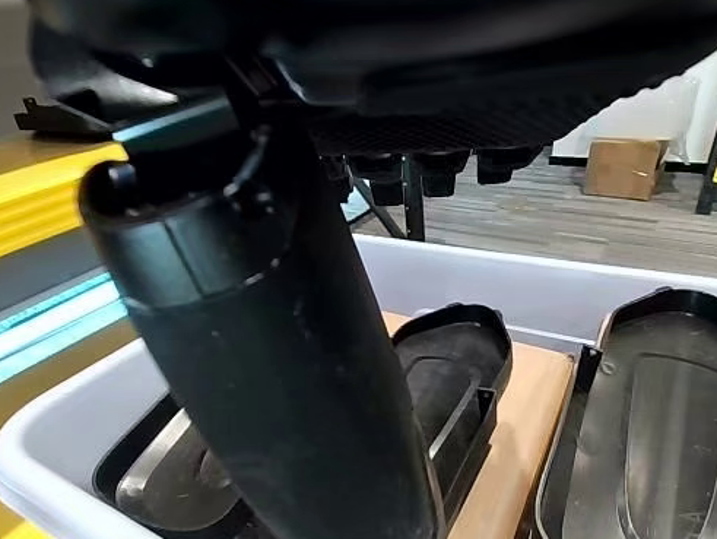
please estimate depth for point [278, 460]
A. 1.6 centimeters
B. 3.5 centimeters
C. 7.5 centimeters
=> C. 7.5 centimeters
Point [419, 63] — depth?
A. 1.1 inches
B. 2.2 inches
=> B. 2.2 inches
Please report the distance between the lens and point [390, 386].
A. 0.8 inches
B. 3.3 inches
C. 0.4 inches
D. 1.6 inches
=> B. 3.3 inches
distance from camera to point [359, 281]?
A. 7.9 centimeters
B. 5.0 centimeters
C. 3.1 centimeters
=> A. 7.9 centimeters
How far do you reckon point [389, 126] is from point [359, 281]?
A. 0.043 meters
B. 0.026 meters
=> B. 0.026 meters
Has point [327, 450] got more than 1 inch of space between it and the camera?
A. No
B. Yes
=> B. Yes
